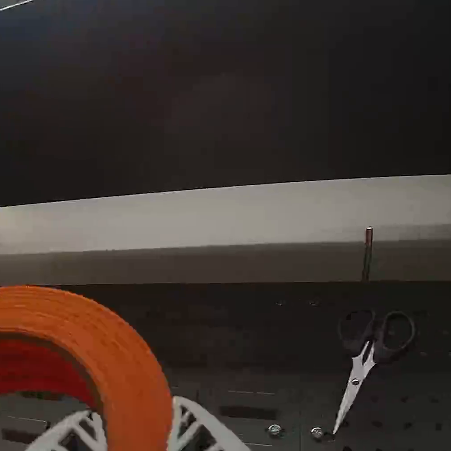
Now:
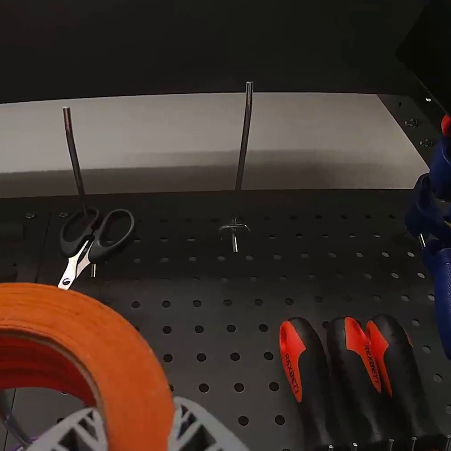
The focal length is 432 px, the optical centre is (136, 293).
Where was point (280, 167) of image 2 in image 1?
out of view
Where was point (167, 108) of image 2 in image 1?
[372, 179]
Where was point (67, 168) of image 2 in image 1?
[281, 242]
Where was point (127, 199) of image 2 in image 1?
[374, 288]
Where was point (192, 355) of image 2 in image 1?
out of view
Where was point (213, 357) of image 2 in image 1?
out of view
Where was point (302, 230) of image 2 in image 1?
out of view
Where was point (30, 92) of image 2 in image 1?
[259, 178]
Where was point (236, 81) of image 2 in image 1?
out of view
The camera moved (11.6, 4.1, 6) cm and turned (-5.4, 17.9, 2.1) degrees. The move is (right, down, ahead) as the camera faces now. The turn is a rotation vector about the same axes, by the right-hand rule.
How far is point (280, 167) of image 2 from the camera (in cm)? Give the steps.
Same point in image 1: out of view, so can't triangulate
Depth by eye: about 65.1 cm
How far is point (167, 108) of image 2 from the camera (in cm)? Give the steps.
Same point in image 1: (372, 179)
Lens distortion: too large to triangulate
Depth by eye: about 76.4 cm
